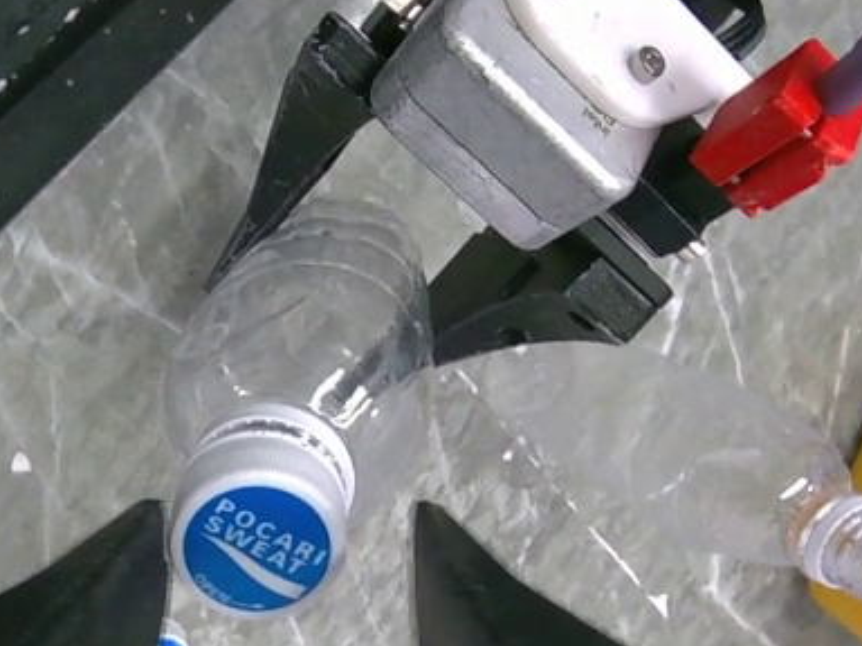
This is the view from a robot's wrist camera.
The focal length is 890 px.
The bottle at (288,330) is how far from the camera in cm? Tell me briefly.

18.5 centimeters, roughly.

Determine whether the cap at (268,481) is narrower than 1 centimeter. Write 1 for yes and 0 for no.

0

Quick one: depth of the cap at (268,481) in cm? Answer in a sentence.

I'd say 14.0 centimeters.

